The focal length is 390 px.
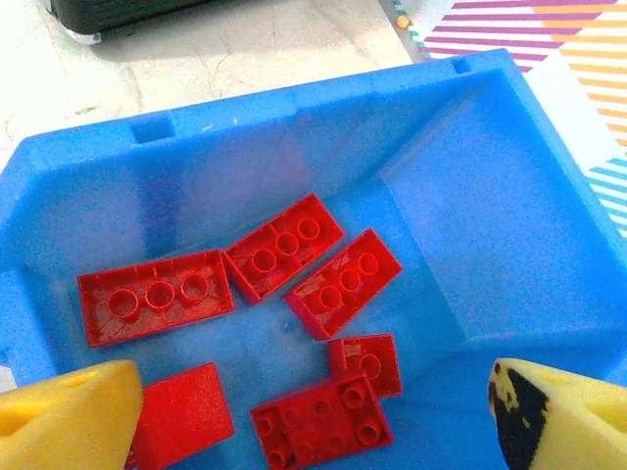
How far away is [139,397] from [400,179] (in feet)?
0.66

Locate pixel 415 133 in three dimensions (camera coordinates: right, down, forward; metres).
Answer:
(0.059, -0.057, 0.214)

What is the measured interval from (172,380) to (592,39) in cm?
32.8

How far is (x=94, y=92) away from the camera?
0.22m

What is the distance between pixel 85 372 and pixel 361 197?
8.04 inches

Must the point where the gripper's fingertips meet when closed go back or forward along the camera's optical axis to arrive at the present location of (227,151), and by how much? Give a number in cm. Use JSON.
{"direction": "forward", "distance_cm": 3.8}

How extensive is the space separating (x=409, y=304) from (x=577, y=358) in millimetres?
99

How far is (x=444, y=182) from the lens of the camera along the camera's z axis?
0.22 m

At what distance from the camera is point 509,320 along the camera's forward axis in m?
0.21

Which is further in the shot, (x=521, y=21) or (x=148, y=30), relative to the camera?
(x=521, y=21)

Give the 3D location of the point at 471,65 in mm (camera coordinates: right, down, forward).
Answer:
(74, -78, 174)

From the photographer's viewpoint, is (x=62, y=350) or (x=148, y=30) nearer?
(x=62, y=350)

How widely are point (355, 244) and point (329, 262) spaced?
2.3cm

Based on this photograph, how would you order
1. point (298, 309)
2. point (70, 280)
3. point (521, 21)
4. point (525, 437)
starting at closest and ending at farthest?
point (525, 437) < point (70, 280) < point (298, 309) < point (521, 21)

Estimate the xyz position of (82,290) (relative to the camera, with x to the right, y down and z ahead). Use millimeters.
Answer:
(-98, 24, 166)

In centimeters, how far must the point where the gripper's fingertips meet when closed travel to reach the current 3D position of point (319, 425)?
9.9

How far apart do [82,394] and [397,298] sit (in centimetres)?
20.0

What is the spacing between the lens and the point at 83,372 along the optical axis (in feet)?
0.27

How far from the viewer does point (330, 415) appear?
17.7cm

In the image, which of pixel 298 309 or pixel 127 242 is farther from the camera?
pixel 298 309

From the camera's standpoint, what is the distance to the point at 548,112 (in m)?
0.29

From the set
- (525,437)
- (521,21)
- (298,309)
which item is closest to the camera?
(525,437)

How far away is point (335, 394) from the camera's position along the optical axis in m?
0.18

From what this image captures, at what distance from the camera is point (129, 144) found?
106 millimetres

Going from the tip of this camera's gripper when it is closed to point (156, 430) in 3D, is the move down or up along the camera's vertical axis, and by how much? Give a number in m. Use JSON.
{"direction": "down", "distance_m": 0.042}

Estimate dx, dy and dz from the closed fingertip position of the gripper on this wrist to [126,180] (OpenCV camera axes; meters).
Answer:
(-0.057, -0.052, 0.024)

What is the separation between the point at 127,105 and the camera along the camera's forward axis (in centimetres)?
22.8
